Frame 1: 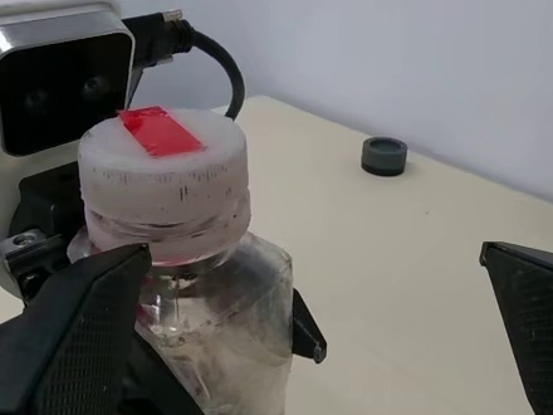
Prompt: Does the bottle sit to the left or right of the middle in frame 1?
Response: left

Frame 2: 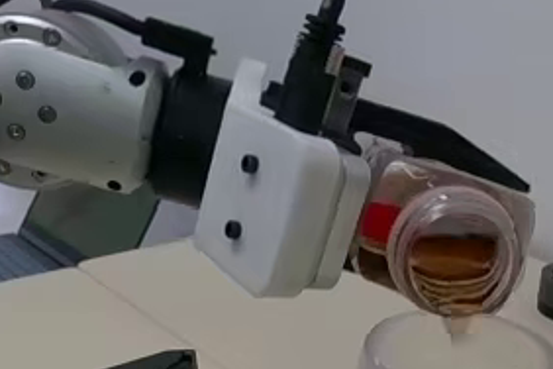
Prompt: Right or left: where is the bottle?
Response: right

